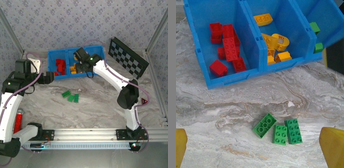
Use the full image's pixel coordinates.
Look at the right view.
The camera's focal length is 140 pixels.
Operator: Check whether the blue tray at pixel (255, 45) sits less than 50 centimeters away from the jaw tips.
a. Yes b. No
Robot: a
